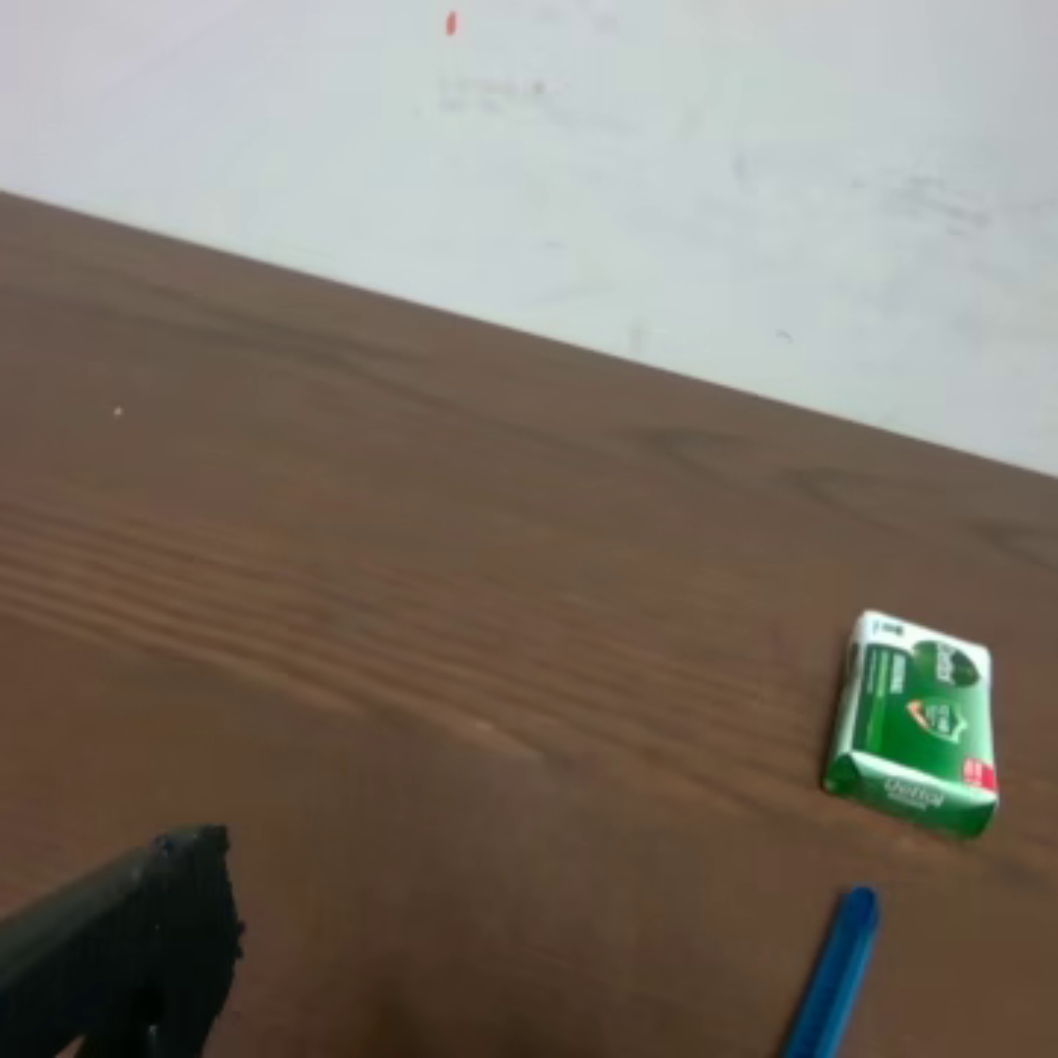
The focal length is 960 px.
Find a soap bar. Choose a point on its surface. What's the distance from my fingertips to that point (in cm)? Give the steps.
Where the fingertips would meet: at (662, 869), depth ≈ 9.5 cm
Soap bar: at (909, 753), depth ≈ 33.1 cm
Forward = object depth - fingertip depth = 33.1 - 9.5 = 23.6 cm
Right of the fingertips ≈ 8.3 cm
Down from the fingertips ≈ 4.3 cm
Distance = √(forward² + right² + down²) = √(23.6² + 8.3² + 4.3²) = 25.4 cm
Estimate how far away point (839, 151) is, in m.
0.539
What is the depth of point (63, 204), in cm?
61.2
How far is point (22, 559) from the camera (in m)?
0.343
